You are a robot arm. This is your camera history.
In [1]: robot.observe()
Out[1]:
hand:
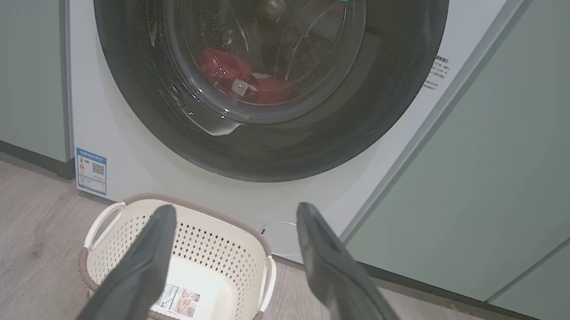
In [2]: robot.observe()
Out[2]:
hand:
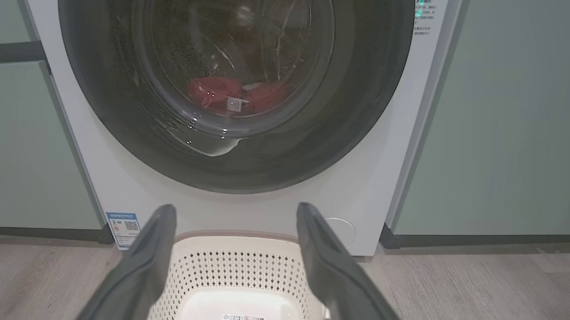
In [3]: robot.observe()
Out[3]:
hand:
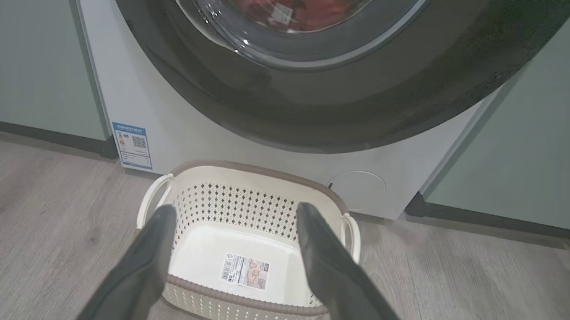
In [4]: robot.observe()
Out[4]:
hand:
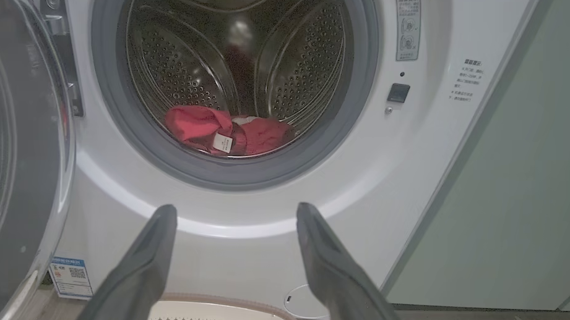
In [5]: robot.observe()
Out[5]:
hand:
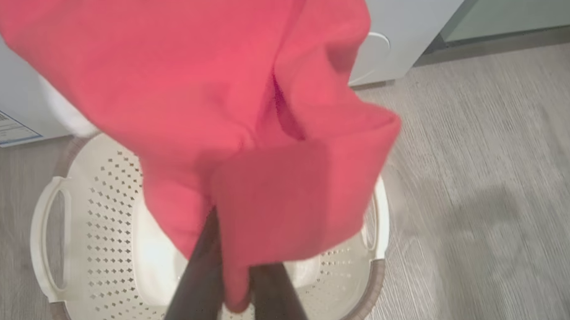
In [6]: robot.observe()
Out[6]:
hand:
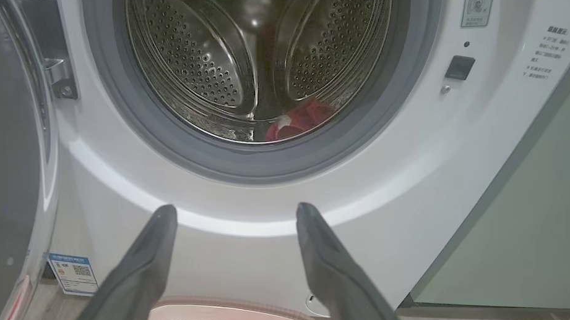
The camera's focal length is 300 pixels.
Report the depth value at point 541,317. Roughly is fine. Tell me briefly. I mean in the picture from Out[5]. Point 541,317 has a depth from the camera of 419 millimeters.
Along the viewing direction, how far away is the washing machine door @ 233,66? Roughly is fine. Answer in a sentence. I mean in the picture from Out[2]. Along the camera's viewing axis, the washing machine door @ 233,66 is 605 millimeters out.
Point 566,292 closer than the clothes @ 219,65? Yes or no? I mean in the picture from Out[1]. no
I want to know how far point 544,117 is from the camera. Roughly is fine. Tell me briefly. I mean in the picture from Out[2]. In camera coordinates, point 544,117 has a depth of 589 millimeters.
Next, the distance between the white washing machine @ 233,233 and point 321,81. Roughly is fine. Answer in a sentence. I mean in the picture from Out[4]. The segment joining the white washing machine @ 233,233 and point 321,81 has a length of 265 millimeters.
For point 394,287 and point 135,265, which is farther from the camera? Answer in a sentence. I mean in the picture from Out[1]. In terms of distance to the camera, between point 394,287 and point 135,265 the larger belongs to point 394,287.
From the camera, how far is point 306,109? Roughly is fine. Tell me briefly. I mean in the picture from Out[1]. Measured from the camera, point 306,109 is 563 millimeters away.
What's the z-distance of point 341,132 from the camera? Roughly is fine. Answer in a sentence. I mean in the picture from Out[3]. From where the picture was taken, point 341,132 is about 480 millimeters away.
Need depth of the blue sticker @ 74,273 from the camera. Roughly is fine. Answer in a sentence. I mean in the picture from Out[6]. The distance between the lens and the blue sticker @ 74,273 is 463 millimeters.
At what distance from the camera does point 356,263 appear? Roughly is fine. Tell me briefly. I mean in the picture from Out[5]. The camera is separated from point 356,263 by 286 millimeters.
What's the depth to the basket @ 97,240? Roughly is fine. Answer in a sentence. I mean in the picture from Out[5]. Along the camera's viewing axis, the basket @ 97,240 is 331 millimeters out.
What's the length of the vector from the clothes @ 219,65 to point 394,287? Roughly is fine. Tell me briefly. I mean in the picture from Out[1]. The distance from the clothes @ 219,65 to point 394,287 is 734 millimeters.
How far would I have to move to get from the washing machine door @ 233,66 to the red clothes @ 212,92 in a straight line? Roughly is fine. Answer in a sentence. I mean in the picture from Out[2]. The vector from the washing machine door @ 233,66 to the red clothes @ 212,92 has a length of 63 millimeters.
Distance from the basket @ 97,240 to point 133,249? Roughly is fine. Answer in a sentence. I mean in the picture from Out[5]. In the real scene, point 133,249 and the basket @ 97,240 are separated by 75 millimeters, point to point.
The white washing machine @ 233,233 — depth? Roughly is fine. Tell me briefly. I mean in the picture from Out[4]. The depth of the white washing machine @ 233,233 is 485 millimeters.
